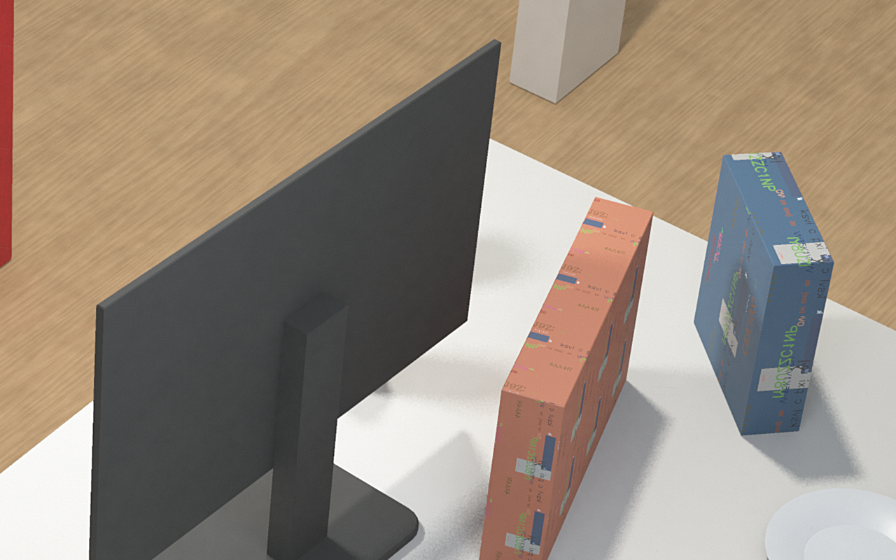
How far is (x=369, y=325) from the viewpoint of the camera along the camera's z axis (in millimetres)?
2896

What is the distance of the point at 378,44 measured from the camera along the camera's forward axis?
4875 millimetres

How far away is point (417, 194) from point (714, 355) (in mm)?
468

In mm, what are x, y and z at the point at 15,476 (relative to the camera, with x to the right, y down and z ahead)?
(-396, 179, 2995)

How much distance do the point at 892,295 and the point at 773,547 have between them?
1569mm

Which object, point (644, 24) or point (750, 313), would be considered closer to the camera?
point (750, 313)

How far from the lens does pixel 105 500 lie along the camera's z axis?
2657 mm

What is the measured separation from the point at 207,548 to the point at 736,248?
1.923ft

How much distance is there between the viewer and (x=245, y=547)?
2.934 metres

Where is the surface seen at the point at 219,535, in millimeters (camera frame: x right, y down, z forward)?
(-205, 229, 2944)

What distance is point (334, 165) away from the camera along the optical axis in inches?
106.89

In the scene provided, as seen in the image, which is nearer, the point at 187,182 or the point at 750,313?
the point at 750,313

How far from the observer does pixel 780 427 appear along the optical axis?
3135mm

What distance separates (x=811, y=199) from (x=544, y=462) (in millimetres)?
1875

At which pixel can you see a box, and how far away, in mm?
[565, 383], 2847 mm

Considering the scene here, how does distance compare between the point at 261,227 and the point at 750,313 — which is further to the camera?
the point at 750,313

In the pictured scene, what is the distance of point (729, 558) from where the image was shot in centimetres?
299.6

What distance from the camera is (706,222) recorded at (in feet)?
15.108
